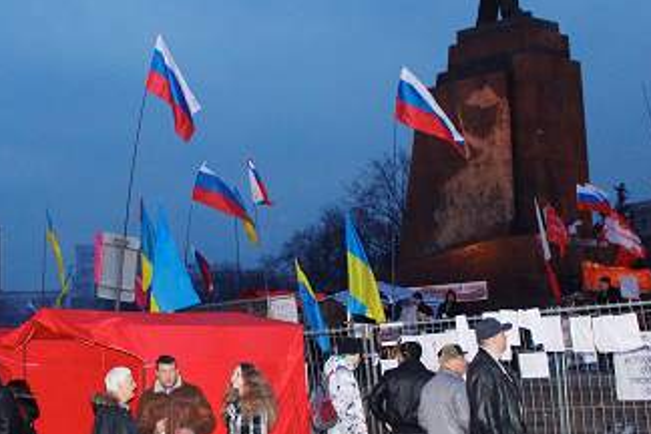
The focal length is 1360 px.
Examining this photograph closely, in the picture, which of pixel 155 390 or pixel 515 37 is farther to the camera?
pixel 515 37

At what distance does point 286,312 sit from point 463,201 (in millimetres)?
9595

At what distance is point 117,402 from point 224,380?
8.23ft

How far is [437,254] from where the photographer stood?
24902 mm

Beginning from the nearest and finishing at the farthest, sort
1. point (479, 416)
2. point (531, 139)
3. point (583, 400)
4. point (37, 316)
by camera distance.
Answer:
point (479, 416) → point (37, 316) → point (583, 400) → point (531, 139)

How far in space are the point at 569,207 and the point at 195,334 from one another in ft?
44.0

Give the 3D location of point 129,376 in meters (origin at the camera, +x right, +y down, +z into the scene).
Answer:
(-1.48, 1.22, 10.25)

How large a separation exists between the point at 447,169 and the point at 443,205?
67 centimetres

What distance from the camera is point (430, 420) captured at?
11.1 meters

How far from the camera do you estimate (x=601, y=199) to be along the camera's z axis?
2364cm

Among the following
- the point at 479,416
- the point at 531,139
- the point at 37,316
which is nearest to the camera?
the point at 479,416

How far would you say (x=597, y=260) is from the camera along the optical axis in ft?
78.9

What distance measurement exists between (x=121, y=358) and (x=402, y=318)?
952cm

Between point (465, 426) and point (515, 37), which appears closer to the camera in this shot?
point (465, 426)

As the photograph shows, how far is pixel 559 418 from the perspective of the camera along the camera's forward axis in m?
16.3

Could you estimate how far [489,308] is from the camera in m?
23.8

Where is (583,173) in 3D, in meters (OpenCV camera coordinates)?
(4.60, -0.78, 25.19)

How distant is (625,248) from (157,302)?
926 cm

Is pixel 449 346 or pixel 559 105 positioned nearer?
pixel 449 346

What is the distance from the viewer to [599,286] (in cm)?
2333

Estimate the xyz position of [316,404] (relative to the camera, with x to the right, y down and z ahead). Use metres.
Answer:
(-0.10, 1.86, 13.57)

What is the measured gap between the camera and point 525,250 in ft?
78.2

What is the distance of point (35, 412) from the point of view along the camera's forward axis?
43.1 feet
